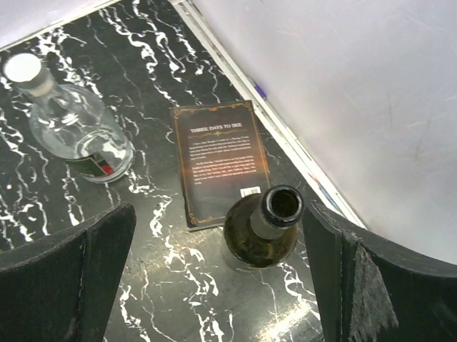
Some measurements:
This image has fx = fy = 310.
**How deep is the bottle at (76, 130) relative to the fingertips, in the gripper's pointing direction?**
0.193m

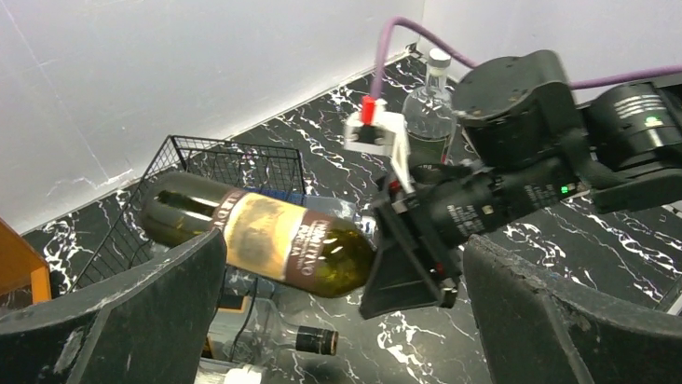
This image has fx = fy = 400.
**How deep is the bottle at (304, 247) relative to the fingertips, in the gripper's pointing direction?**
0.097m

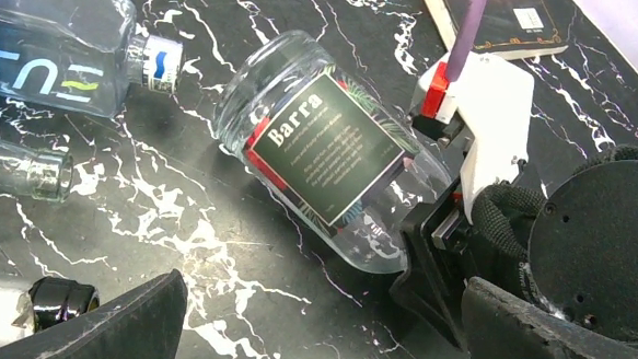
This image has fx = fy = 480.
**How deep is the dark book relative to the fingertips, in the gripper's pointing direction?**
0.369m

